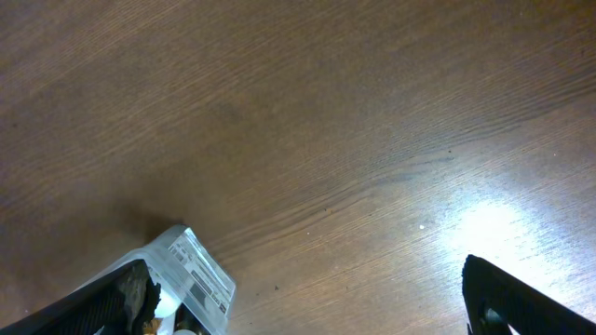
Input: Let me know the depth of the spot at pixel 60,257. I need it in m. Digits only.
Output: 0.369
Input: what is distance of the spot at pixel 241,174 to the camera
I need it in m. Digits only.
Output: 0.343
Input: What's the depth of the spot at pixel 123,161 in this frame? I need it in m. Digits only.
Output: 0.344
